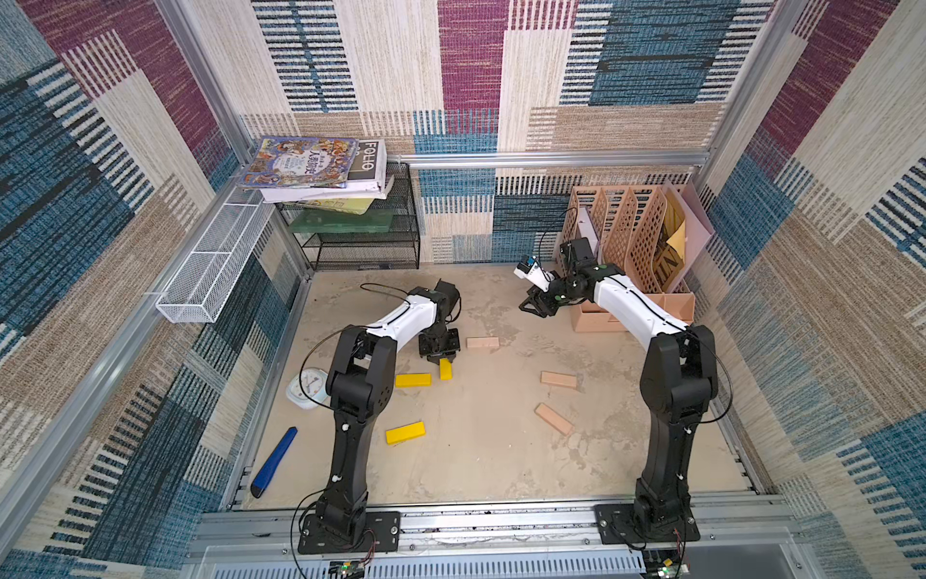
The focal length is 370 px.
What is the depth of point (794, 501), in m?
0.77
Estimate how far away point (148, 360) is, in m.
0.66
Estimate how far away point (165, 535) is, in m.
0.68
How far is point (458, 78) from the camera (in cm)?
81.4
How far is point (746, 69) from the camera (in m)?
0.81
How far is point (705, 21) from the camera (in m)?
0.75
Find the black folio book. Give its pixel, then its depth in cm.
(368, 179), 82.0 cm
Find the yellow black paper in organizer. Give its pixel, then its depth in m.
(669, 257), 1.008 m
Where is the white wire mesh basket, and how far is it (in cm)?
(199, 286), 72.5 cm
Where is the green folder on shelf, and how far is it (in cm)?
(303, 220), 101.4 cm
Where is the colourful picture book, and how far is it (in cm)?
(283, 162), 83.0 cm
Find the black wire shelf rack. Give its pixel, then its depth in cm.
(330, 234), 116.2 cm
